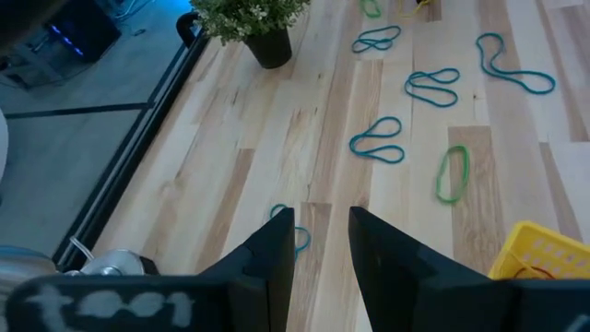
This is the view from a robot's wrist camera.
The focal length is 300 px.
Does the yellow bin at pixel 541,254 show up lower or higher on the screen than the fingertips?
lower
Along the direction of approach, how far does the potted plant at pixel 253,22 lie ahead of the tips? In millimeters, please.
about 370 mm
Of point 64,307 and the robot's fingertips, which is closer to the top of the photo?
the robot's fingertips
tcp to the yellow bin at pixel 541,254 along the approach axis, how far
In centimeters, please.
about 11 cm
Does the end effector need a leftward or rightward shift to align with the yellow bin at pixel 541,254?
right
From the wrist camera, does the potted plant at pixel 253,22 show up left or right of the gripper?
left
